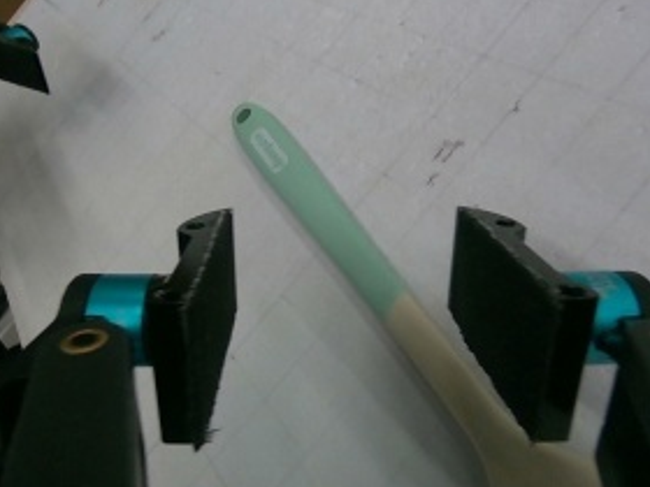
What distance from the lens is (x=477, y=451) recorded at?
112mm

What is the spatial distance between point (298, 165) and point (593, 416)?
0.365 feet

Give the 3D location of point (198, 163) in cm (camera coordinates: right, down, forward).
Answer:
(-5.2, -3.3, 20.1)

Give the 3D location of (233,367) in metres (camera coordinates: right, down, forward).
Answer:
(-0.028, 0.038, 0.152)

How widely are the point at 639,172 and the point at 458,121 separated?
4.8 centimetres

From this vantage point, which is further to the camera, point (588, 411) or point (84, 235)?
point (84, 235)

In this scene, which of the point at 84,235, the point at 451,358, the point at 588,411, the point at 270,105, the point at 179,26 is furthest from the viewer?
the point at 179,26

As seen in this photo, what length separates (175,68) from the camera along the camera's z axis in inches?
9.46

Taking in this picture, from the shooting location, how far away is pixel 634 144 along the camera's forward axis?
0.399ft

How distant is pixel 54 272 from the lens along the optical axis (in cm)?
22.2

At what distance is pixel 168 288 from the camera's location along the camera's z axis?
0.255 feet

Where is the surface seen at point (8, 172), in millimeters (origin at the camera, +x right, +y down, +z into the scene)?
(-191, -43, 289)

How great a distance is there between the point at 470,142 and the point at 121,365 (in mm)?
113

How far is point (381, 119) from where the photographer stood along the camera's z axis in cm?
16.3

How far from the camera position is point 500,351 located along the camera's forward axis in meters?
0.082

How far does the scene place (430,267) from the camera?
0.134m

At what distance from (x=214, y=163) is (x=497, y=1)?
11.4 centimetres

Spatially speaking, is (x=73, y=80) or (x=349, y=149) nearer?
(x=349, y=149)

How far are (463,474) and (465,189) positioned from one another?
0.231 feet

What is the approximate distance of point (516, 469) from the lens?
98 mm

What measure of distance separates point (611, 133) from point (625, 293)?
2.57 inches

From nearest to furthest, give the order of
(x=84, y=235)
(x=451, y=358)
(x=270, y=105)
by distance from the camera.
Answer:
(x=451, y=358) → (x=270, y=105) → (x=84, y=235)

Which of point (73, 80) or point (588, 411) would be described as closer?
point (588, 411)
